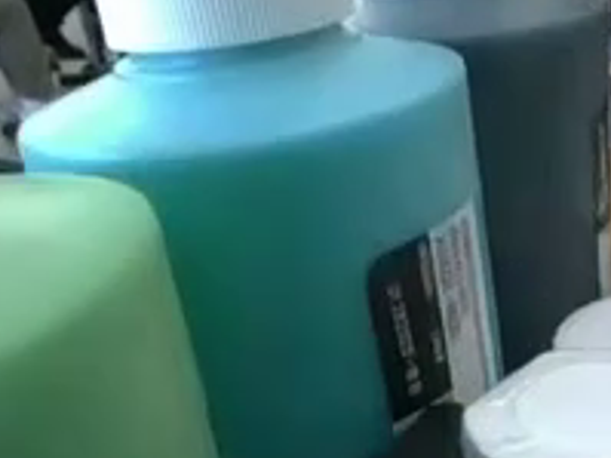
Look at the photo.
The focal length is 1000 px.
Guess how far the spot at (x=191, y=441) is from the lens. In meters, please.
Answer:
The camera is 0.073 meters from the spot at (x=191, y=441).
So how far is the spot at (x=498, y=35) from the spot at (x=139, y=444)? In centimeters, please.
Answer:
Approximately 9.0 centimeters.
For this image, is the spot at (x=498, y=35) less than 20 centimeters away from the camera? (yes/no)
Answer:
yes
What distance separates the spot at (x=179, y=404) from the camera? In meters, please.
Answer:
Looks like 0.072 meters.
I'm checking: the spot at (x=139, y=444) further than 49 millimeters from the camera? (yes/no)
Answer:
yes
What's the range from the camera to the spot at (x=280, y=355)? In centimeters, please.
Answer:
10.2 centimeters from the camera.
